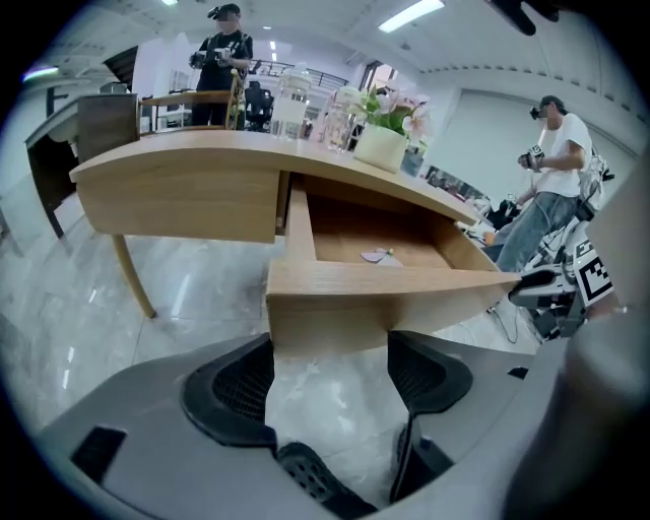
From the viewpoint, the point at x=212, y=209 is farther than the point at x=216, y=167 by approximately 4.4 centimetres.
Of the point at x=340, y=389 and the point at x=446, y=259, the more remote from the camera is the point at x=340, y=389.
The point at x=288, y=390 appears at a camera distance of 31.5 centimetres.
